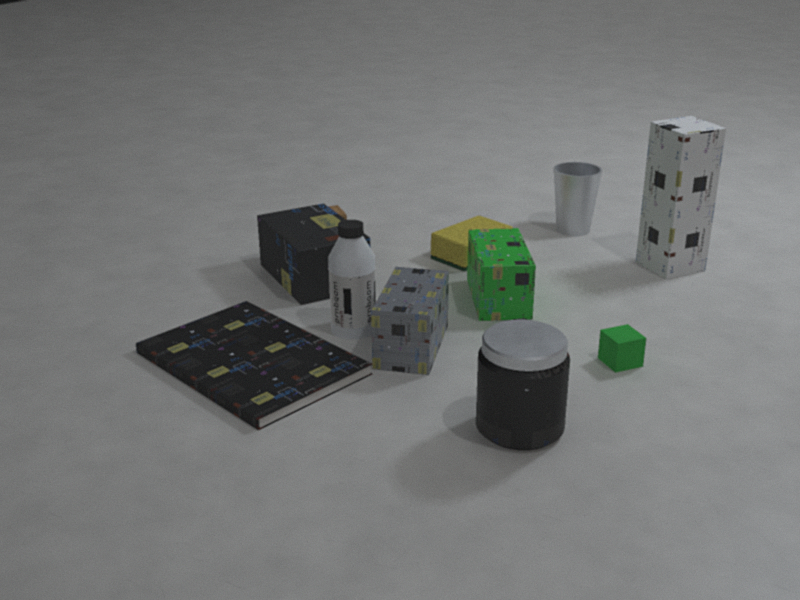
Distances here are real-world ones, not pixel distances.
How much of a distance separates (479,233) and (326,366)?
0.311m

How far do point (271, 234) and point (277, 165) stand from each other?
51.8 centimetres

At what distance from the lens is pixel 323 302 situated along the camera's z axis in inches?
48.51

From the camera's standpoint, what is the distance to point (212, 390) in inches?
39.73

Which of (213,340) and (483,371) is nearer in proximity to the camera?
(483,371)

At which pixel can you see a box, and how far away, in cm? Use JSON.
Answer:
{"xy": [500, 274], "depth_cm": 115.5}

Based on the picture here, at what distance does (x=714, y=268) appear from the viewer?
1.323 meters

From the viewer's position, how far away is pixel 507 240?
1223 millimetres

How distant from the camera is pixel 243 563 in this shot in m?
0.785

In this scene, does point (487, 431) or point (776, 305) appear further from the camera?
point (776, 305)

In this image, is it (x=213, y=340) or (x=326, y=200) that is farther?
(x=326, y=200)

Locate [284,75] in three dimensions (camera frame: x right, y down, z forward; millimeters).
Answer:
(-296, -576, 2447)

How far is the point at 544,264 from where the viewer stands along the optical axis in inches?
52.71

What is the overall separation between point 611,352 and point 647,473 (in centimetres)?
20.0

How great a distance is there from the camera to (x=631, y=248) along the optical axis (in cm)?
139.0

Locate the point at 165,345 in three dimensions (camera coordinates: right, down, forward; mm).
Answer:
(-271, 53, 1101)

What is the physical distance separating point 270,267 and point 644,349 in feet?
1.703

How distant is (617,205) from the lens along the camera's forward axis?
61.21 inches
